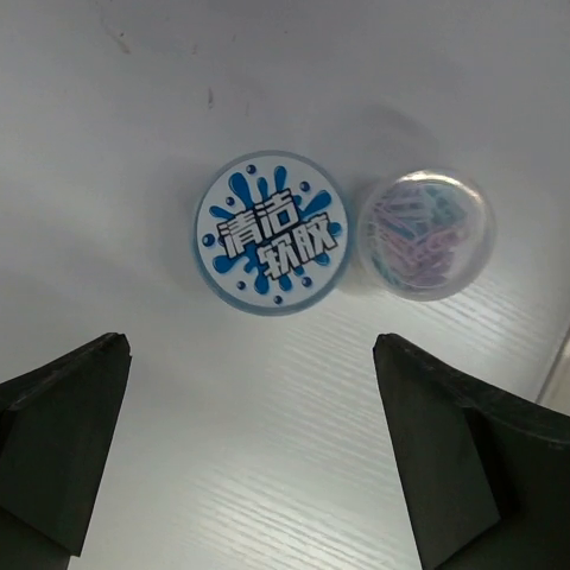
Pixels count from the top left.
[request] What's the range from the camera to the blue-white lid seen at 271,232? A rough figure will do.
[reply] roughly 18 centimetres
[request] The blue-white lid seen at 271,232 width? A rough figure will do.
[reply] roughly 6 centimetres
